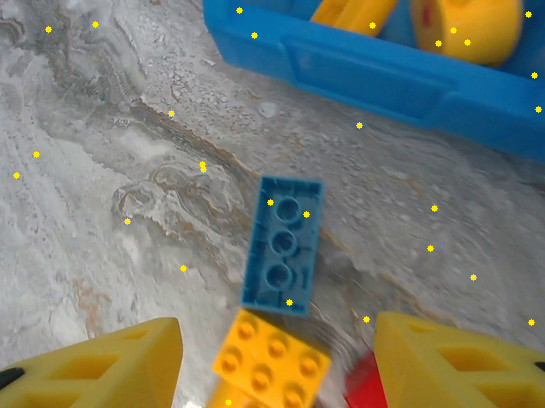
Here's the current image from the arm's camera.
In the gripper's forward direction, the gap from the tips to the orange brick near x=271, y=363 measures 4 cm.
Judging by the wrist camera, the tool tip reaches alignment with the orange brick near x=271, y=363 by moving down.
